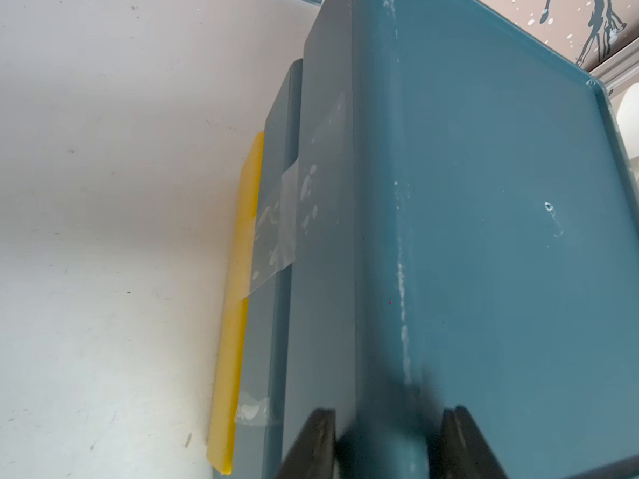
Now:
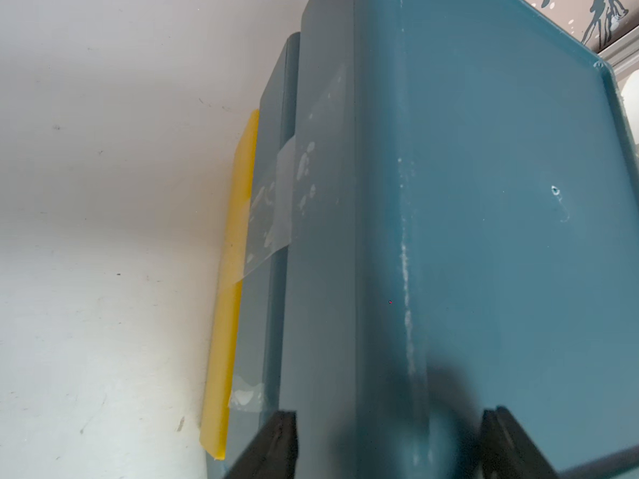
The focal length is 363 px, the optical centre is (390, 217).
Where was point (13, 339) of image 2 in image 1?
[27, 357]
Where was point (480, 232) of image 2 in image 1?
[475, 252]
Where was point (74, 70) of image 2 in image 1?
[87, 95]
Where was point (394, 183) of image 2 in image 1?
[391, 208]
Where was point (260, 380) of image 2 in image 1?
[265, 395]
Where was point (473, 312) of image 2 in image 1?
[469, 330]
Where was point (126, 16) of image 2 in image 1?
[137, 42]
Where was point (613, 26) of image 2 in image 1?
[611, 40]
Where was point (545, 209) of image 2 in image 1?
[540, 227]
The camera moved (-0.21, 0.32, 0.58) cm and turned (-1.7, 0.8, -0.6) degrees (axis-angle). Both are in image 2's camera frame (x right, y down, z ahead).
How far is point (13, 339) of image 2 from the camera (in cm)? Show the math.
In image 1: (27, 357)
Lens distortion: small, but non-square pixels can throw off triangulation
Depth ≈ 21.0 cm
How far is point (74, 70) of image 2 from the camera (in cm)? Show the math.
In image 1: (87, 95)
Lens distortion: small, but non-square pixels can throw off triangulation
Depth ≈ 27.1 cm
